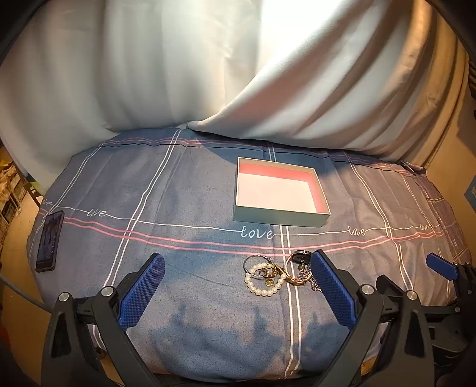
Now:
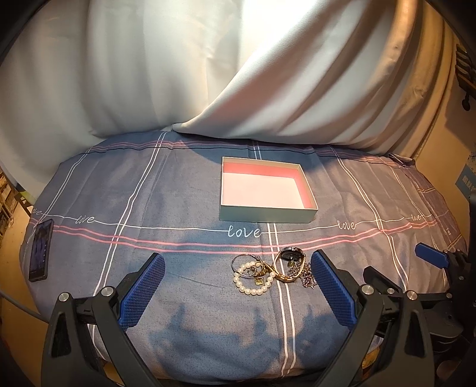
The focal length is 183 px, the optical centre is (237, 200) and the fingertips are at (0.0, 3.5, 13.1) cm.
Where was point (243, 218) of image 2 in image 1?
[256, 219]
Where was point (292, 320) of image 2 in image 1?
[299, 322]
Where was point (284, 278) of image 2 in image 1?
[294, 281]
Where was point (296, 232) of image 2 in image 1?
[308, 236]
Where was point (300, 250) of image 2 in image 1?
[311, 254]
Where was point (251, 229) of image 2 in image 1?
[264, 230]
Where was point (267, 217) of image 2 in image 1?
[280, 219]
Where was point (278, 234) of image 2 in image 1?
[290, 237]
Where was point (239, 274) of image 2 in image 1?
[251, 275]
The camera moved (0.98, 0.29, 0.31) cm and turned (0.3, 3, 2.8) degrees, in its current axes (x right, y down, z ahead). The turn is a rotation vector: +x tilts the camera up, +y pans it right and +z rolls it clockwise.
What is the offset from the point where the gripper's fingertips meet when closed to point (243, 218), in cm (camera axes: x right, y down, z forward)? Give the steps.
Same point in image 1: (256, 219)
Lens distortion: small
Corrected for the turn = (256, 219) rotated by (-0.3, -3, -2.8) degrees = (247, 219)
Parallax in x = 247 - 243 = 4 px, too small to triangulate
Estimated depth ~ 35.5 cm
Right of the camera = (x - centre x) * depth / focal length = (243 - 237) * 35.5 / 183 = 1.2 cm
Down from the camera = (y - centre y) * depth / focal length = (218 - 200) * 35.5 / 183 = 3.5 cm
From the fingertips = (right, down, depth) - fingertips = (1.2, 3.5, 35.5) - (0.0, 3.5, 13.1) = (1.2, 0.0, 22.4) cm
Would the fingertips close on that exact spot? no
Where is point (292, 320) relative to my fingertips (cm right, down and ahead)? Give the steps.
Same point in image 1: (299, 322)
Lens distortion: too large to triangulate
Estimated depth ~ 22.8 cm
Right of the camera ~ 8.4 cm
Down from the camera ~ 18.4 cm
From the fingertips = (right, down, depth) - fingertips = (8.4, 18.4, 22.8) - (0.0, 3.5, 13.1) = (8.4, 14.9, 9.7) cm
Would the fingertips close on that exact spot? no
